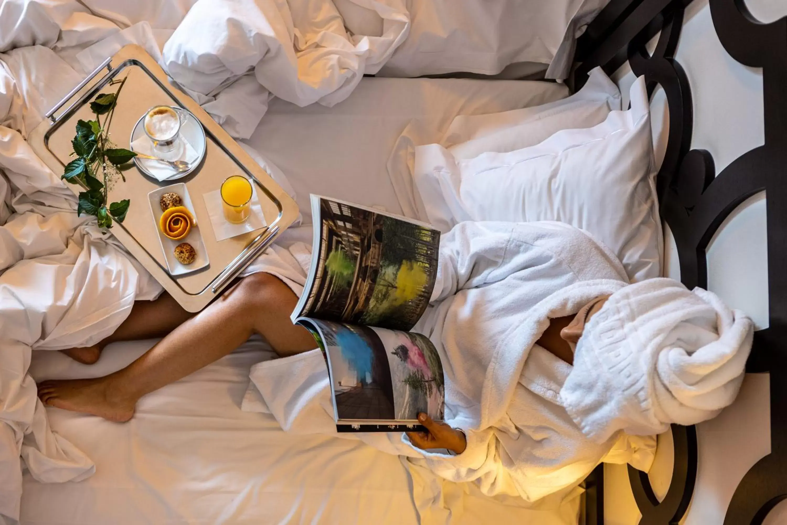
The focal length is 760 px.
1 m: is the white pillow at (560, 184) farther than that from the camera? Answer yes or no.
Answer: yes
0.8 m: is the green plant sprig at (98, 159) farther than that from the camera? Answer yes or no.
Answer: yes
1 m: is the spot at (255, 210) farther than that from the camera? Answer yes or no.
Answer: yes
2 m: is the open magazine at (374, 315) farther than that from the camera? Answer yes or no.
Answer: no
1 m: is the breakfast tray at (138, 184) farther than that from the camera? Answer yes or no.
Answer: yes
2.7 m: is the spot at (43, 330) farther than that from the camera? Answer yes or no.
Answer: no
